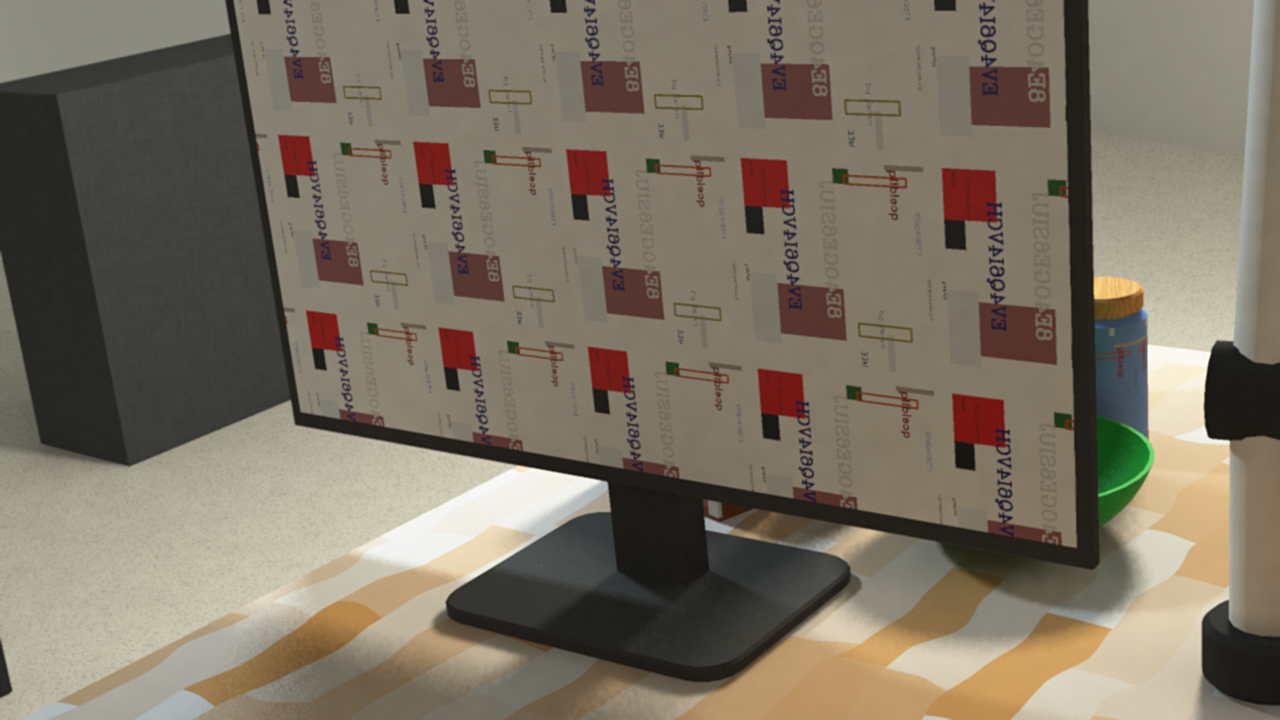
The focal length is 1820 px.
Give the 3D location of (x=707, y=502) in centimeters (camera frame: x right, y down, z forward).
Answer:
(4.7, 9.9, 126.3)

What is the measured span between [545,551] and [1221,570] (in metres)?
0.43

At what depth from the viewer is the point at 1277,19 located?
2.980 feet

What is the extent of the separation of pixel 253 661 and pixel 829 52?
0.51m

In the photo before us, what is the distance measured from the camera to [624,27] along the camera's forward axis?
40.46 inches

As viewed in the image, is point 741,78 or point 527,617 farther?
point 527,617

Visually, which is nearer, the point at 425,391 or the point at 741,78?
the point at 741,78

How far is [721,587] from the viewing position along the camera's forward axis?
1.14 meters

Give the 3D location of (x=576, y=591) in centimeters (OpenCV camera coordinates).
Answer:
(-4.0, 14.6, 115.1)

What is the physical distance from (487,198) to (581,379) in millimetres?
126

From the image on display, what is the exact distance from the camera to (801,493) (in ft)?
3.46

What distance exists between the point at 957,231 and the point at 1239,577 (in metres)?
0.24

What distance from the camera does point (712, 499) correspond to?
3.599 ft

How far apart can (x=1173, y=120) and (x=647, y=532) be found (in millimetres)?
4951

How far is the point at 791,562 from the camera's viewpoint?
3.811ft

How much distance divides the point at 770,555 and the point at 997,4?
1.384 ft

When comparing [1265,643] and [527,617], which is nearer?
[1265,643]

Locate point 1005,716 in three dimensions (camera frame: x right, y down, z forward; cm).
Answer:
(19.5, 19.0, 97.4)

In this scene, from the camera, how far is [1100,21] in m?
5.89

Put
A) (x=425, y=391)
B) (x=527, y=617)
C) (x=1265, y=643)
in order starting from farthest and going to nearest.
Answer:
(x=425, y=391), (x=527, y=617), (x=1265, y=643)

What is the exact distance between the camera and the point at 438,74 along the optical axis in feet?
3.68

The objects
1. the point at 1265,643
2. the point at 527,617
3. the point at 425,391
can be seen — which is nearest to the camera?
the point at 1265,643

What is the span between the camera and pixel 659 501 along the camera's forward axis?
1.14 meters
